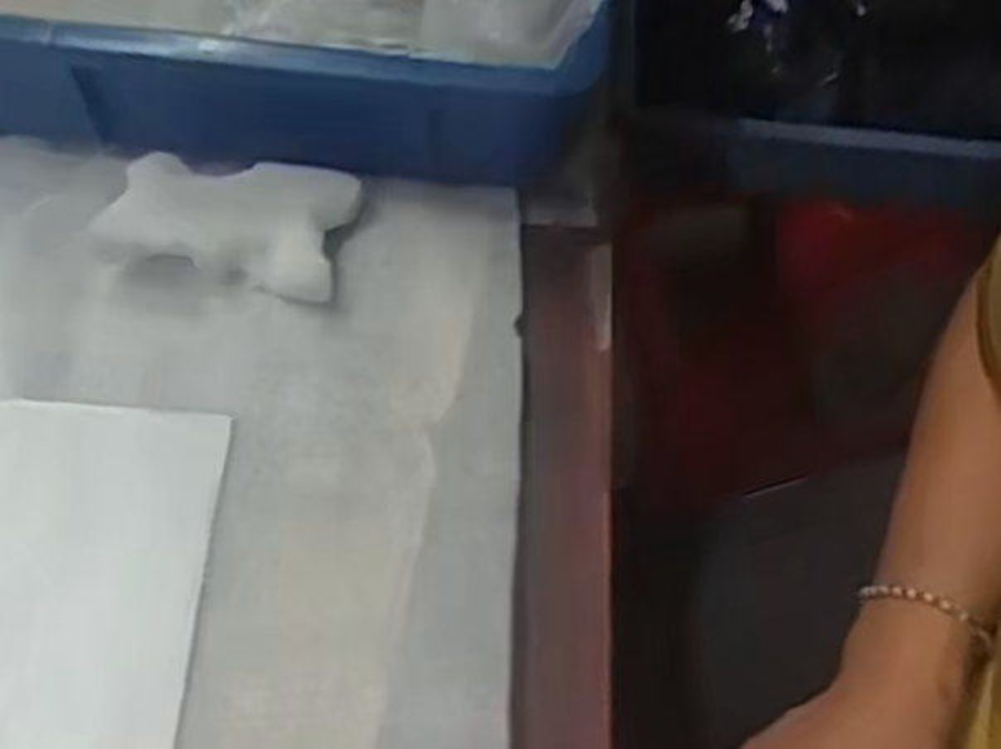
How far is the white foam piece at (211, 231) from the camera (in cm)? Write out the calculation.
Endpoints: (90, 221), (333, 291)
Real span ~ 10.9 cm
Span in the image = sqrt((333 - 90)**2 + (291 - 221)**2) = 253 px
Focal length ~ 1030 px
Depth = focal length * real span / span in the image = 1030 * 10.9 / 253 = 44.4 cm
